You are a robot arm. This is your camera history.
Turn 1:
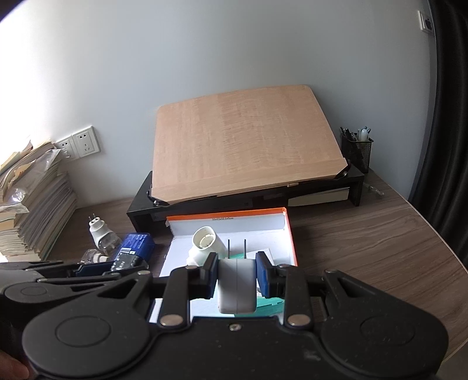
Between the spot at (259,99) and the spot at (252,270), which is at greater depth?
The more distant is the spot at (259,99).

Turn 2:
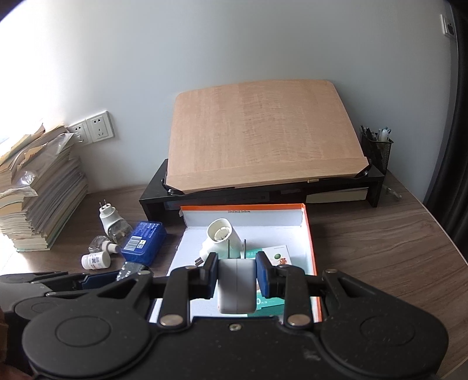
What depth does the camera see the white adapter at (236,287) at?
Approximately 127 millimeters.

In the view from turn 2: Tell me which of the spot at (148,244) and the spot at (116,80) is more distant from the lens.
The spot at (116,80) is farther.

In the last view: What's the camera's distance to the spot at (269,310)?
I'd say 243 millimeters.

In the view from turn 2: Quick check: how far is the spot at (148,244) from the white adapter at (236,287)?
Roughly 283 millimeters in a straight line.

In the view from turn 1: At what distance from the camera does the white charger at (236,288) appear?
It's 127 millimeters away.

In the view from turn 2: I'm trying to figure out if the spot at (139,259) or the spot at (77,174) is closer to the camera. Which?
The spot at (139,259) is closer to the camera.

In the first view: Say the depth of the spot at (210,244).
Close to 355 millimeters.

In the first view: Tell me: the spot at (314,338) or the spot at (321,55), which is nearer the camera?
The spot at (314,338), by the look of it.

